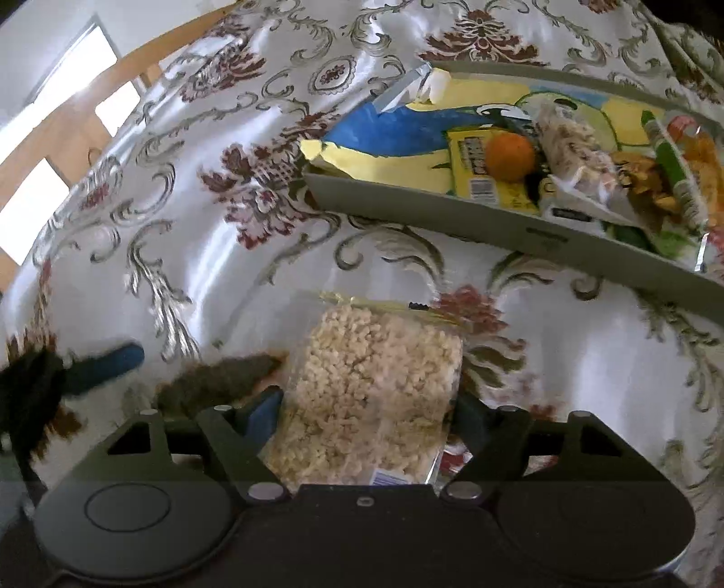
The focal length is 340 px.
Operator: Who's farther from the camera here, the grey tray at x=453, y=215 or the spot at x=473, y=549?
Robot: grey tray at x=453, y=215
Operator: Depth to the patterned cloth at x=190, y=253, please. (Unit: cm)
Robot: 21.0
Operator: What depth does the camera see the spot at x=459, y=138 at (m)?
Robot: 0.239
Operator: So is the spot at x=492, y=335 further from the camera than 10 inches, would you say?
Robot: No.
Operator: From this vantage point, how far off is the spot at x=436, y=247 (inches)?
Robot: 7.8
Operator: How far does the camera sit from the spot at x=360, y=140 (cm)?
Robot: 25.3
